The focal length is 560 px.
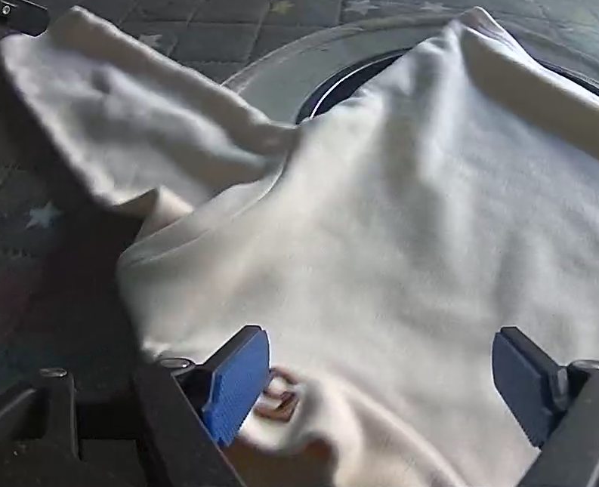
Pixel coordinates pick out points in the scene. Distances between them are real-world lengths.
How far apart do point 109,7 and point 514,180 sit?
1.073 ft

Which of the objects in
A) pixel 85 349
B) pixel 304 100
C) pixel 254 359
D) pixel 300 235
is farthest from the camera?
pixel 304 100

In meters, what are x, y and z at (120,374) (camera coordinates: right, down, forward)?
(-0.065, 0.047, 0.192)

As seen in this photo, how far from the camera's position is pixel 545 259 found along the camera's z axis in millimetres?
228

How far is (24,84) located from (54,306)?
0.555 ft

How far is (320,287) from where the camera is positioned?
0.706 ft

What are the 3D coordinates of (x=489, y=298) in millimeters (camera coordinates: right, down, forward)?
(75, 23, 213)

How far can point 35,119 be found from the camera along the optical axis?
0.295 metres

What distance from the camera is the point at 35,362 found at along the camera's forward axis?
0.636 feet

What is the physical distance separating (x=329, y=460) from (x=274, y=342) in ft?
0.164

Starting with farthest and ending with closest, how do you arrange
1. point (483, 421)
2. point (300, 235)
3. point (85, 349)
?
point (300, 235) > point (85, 349) > point (483, 421)

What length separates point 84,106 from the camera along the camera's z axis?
0.959ft

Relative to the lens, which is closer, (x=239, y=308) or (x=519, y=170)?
(x=239, y=308)

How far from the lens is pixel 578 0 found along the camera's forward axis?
438 millimetres

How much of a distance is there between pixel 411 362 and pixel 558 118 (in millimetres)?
188

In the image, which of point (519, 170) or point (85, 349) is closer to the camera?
point (85, 349)

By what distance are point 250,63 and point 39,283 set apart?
0.190 meters

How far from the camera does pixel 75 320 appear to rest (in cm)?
20.7

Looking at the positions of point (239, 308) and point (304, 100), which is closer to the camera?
point (239, 308)

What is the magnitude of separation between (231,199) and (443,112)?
0.447 ft

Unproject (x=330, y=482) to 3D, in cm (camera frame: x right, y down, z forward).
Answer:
(0.7, 7.1, 15.7)

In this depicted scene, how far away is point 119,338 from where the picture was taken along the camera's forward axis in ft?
0.666

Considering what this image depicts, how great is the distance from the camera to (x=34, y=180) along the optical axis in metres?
0.261
